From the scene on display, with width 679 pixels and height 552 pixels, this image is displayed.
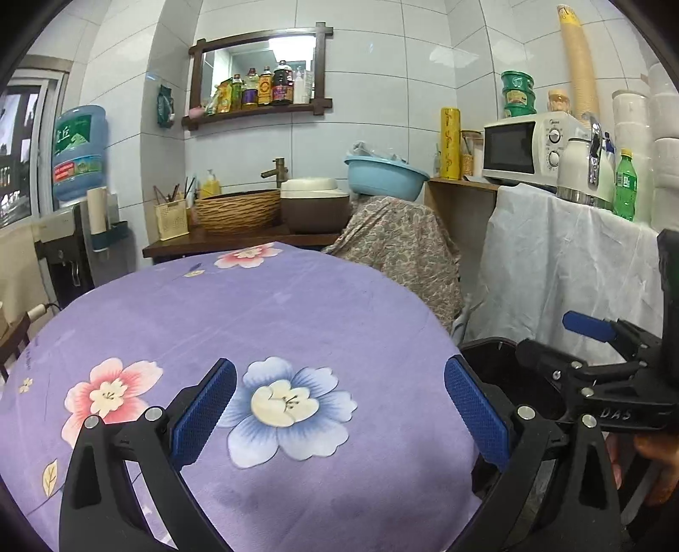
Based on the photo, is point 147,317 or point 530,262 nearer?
point 147,317

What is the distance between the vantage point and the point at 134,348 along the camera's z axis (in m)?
0.273

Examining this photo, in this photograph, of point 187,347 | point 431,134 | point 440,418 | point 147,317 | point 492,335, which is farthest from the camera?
point 431,134

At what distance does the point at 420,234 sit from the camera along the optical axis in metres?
0.895

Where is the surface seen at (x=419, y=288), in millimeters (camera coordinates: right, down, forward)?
(302, 15, 963)

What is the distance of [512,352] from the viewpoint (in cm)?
53.6

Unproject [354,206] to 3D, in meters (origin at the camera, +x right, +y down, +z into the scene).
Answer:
(0.055, -0.310, 0.999)

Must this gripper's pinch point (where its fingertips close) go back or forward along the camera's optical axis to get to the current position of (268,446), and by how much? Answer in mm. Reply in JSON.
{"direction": "forward", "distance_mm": 52}

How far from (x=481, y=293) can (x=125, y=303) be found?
37.58 inches

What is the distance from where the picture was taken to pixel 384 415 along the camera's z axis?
0.217m

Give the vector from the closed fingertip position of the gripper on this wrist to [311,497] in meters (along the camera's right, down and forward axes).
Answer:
(-0.021, 0.119, 0.011)

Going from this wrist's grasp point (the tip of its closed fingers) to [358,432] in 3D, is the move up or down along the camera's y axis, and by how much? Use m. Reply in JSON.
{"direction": "down", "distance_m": 0.093}

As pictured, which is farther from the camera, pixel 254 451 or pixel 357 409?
pixel 357 409

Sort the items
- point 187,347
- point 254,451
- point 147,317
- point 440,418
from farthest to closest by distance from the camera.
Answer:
point 147,317 → point 187,347 → point 440,418 → point 254,451

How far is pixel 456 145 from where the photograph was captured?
99.4cm

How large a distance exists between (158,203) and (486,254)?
130.2 cm

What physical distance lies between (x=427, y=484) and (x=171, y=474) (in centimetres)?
18.5

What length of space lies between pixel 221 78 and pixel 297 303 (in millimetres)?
1375

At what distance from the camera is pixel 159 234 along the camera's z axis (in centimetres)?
92.3

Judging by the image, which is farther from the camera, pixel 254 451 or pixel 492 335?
pixel 492 335

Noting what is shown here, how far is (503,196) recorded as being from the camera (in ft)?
2.149

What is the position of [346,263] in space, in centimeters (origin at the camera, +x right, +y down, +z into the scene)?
(1.1, -4.5, 53.7)

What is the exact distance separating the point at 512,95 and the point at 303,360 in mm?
1128

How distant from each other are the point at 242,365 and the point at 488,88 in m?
1.371

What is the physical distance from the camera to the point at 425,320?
0.362m

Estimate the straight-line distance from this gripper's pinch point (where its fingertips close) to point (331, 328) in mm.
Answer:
219

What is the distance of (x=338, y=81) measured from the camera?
101.8cm
